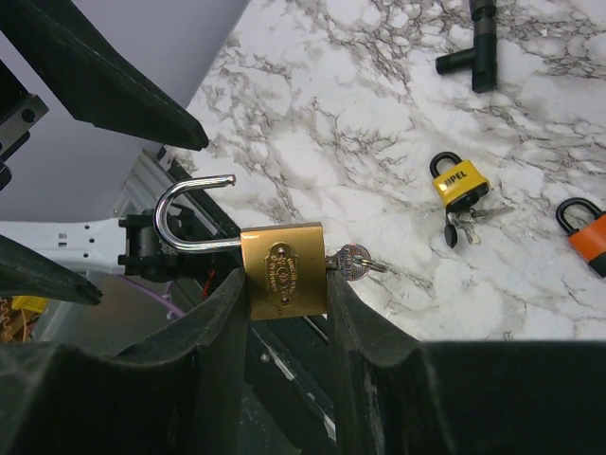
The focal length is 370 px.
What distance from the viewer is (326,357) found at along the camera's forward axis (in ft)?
1.495

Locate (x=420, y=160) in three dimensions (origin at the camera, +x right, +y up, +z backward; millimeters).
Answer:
(135, 80, -434)

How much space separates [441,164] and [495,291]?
149 mm

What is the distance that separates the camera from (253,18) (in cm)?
63.0

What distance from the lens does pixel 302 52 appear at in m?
0.558

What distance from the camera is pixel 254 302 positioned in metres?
0.142

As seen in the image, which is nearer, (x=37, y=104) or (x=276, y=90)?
(x=37, y=104)

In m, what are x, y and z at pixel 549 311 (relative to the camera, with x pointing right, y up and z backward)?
(0.228, -0.076, -0.344)

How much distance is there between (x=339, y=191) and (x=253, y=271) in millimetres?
358

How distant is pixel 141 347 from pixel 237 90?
608 mm

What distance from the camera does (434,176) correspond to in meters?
0.410

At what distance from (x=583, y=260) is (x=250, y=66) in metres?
0.534

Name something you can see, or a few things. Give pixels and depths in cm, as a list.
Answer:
- brass padlock (284, 271): 13.9 cm
- key (353, 262): 14.6 cm

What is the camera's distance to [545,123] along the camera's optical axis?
0.371 metres

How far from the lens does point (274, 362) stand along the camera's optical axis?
489mm

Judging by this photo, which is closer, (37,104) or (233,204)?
(37,104)

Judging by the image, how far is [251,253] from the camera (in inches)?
5.45

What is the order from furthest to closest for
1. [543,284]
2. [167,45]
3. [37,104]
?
1. [167,45]
2. [543,284]
3. [37,104]
